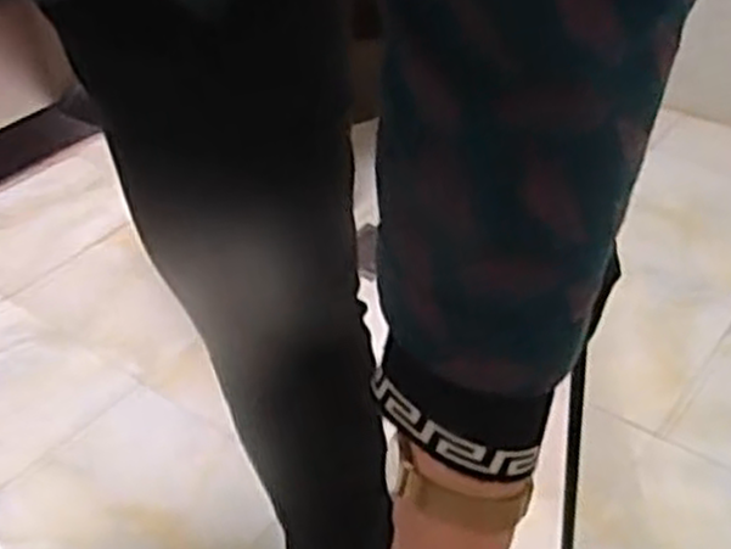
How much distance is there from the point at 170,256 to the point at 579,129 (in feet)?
1.266

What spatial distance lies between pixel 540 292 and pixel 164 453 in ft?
2.499

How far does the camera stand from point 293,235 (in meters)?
0.621

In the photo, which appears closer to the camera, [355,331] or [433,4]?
[433,4]

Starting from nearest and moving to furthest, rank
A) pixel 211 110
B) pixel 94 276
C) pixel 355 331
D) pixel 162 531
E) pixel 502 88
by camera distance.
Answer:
pixel 502 88 < pixel 211 110 < pixel 355 331 < pixel 162 531 < pixel 94 276

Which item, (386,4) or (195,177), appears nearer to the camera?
(386,4)

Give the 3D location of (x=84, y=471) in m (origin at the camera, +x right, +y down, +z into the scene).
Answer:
(-0.287, 0.203, 1.008)

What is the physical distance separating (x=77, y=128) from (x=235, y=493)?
2.654 feet

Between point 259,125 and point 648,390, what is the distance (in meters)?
0.639

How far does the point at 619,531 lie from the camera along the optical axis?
2.989ft

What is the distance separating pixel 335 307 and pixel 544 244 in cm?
37.1

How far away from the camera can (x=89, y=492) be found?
0.996 meters

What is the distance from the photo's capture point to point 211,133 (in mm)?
597

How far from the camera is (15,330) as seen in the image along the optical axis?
1.194 m

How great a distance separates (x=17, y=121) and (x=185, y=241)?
1030 millimetres

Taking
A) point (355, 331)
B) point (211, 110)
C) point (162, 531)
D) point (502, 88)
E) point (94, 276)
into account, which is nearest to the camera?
point (502, 88)

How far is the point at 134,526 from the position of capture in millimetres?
976

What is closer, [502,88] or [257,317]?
[502,88]

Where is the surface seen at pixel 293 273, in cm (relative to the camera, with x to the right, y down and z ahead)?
(-4.7, -0.1, 63.4)

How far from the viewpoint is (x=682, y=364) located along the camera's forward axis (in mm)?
1068

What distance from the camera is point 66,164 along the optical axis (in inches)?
56.65

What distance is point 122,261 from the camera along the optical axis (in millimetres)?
1275

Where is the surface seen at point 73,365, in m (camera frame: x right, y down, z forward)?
(-0.357, 0.111, 1.200)
